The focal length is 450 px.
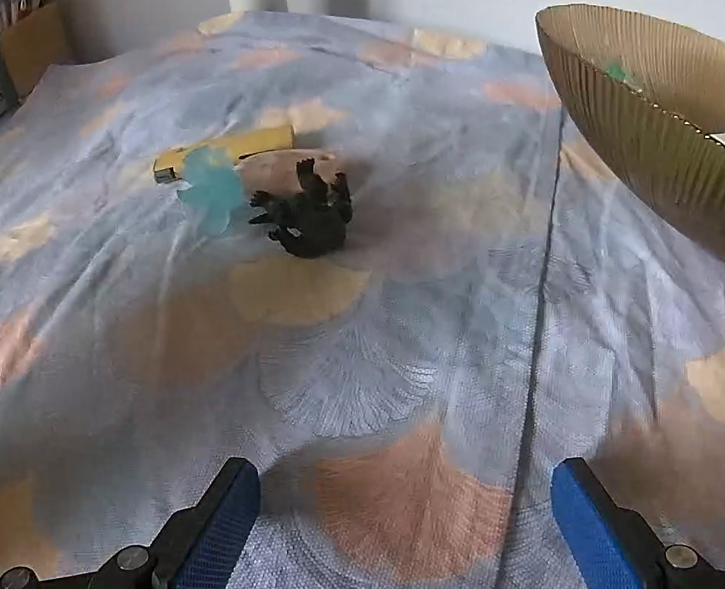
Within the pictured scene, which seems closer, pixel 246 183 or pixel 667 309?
pixel 667 309

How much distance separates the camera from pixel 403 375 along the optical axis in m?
0.136

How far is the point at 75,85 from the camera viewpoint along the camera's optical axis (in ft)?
1.333

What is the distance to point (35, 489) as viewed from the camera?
0.116 meters

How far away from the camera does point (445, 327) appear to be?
0.148 meters

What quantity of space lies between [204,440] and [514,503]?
0.092 meters

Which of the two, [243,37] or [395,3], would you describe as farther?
[395,3]

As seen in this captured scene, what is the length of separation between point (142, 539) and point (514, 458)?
110mm

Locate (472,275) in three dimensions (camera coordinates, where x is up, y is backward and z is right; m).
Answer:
(0.007, -0.163, 0.040)

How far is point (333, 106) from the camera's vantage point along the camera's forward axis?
0.272 metres

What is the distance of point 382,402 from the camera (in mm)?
131

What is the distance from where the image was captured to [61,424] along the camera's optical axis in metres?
0.133

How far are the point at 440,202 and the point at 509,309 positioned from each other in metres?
0.065

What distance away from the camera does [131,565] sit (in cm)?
6.3

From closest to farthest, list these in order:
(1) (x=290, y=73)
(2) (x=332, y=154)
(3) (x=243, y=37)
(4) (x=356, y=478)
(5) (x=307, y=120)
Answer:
(4) (x=356, y=478) → (2) (x=332, y=154) → (5) (x=307, y=120) → (1) (x=290, y=73) → (3) (x=243, y=37)

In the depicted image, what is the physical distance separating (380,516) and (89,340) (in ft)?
0.434

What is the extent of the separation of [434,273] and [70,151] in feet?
0.981

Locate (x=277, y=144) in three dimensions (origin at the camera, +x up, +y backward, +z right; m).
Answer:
(0.079, -0.226, -0.045)

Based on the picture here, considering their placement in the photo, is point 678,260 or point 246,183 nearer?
point 678,260

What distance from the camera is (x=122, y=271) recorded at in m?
0.184

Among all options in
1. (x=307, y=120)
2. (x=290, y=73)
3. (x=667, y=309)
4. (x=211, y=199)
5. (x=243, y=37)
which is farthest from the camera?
(x=243, y=37)

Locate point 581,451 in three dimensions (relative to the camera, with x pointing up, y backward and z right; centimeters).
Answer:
(-4.4, -11.4, 6.3)

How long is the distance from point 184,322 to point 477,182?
141mm
